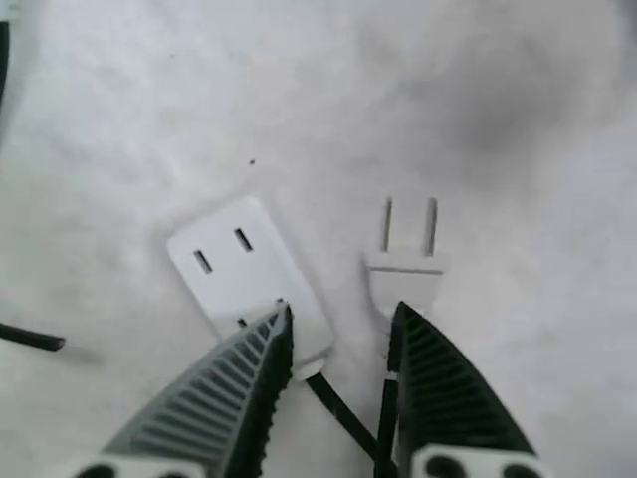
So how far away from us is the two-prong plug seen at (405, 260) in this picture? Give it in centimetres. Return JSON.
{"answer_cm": 12.9}
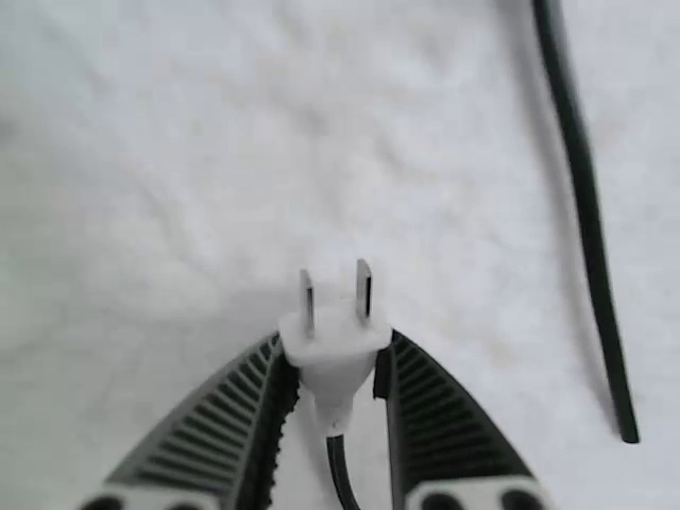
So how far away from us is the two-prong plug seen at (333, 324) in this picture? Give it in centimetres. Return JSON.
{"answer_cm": 11.4}
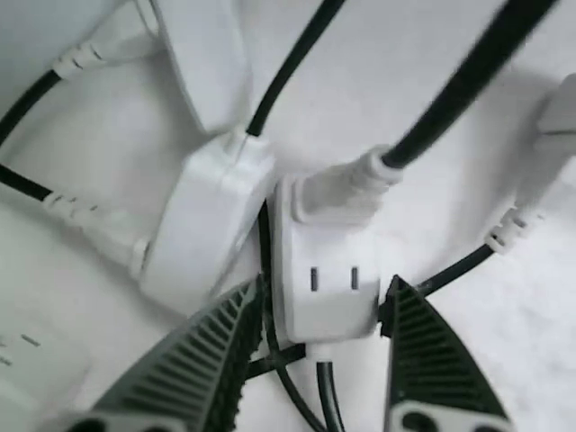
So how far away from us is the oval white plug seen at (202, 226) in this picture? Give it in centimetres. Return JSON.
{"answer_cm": 11.6}
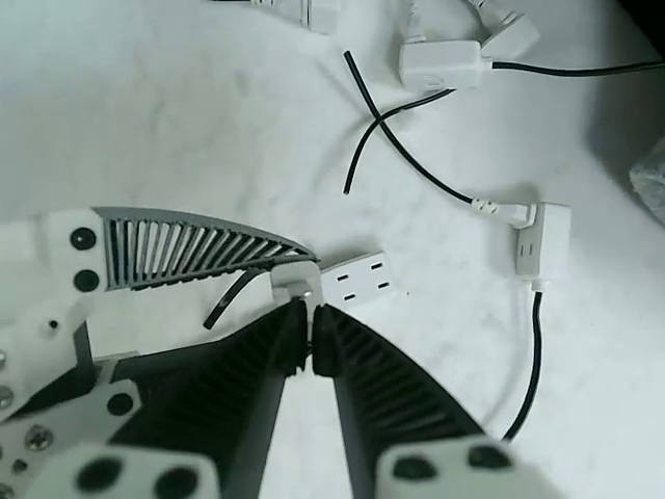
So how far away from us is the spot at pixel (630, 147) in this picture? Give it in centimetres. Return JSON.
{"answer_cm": 33.5}
